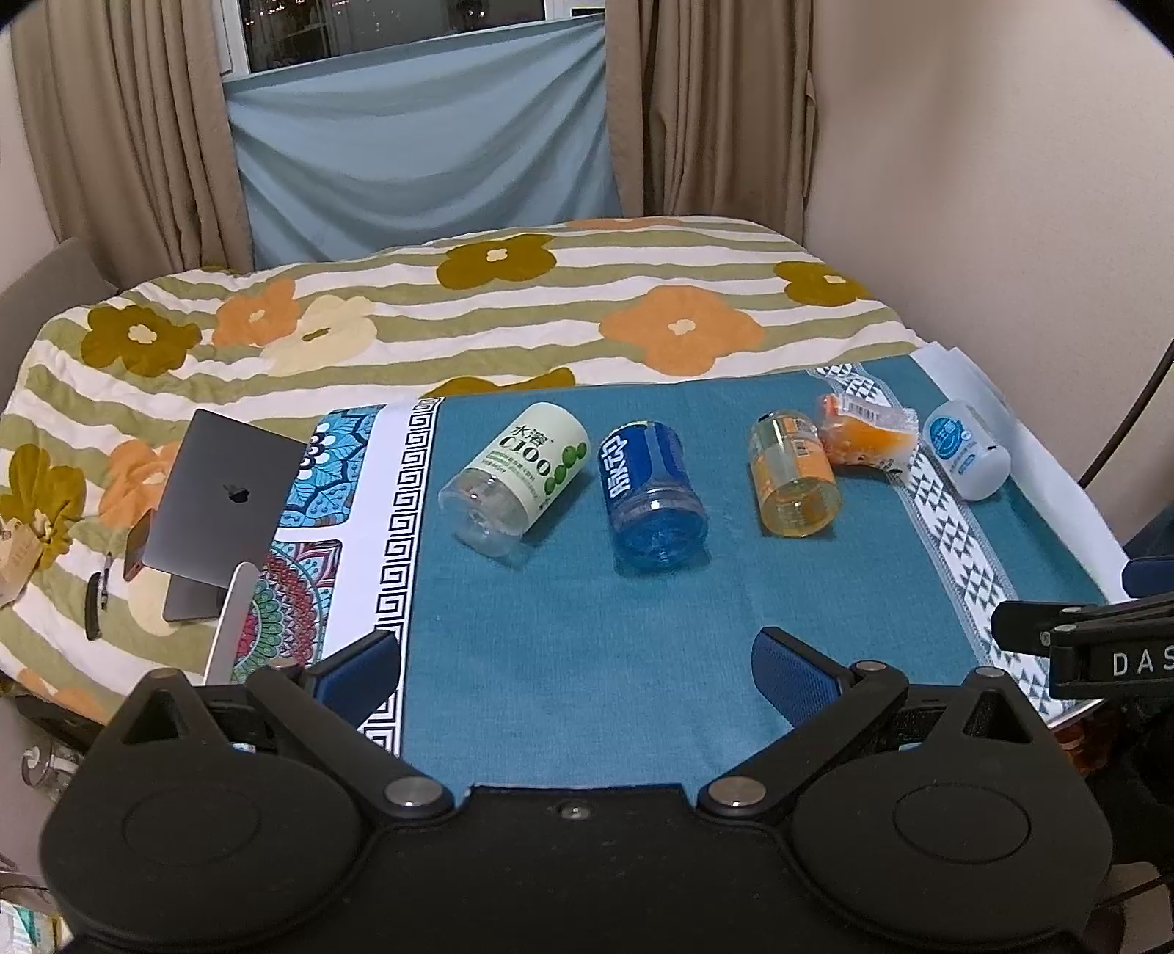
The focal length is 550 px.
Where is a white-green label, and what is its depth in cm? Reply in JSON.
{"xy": [540, 452], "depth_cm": 37.6}
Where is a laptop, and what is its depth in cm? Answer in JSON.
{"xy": [226, 492], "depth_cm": 62.4}
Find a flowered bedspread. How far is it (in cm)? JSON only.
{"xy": [601, 299], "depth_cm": 99.1}
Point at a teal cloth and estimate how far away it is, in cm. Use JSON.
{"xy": [560, 671], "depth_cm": 32.9}
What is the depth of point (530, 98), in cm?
121.5
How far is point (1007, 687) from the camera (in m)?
0.076
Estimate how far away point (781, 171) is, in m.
1.281
